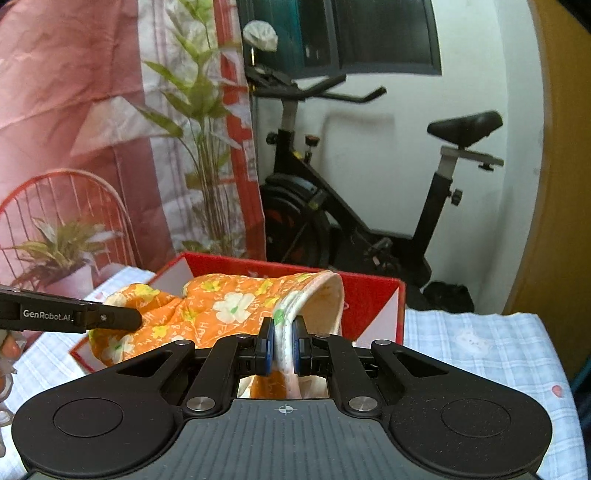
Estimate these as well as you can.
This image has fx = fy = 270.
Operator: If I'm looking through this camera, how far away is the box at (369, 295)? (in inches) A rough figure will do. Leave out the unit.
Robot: 12
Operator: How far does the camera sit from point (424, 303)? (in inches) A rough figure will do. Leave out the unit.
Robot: 38
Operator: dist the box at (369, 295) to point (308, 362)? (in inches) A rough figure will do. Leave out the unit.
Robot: 9
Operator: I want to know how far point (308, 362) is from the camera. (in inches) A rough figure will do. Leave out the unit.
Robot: 4
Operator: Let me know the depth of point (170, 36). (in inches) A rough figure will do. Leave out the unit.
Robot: 21
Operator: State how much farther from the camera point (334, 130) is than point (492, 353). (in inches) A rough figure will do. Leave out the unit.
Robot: 32
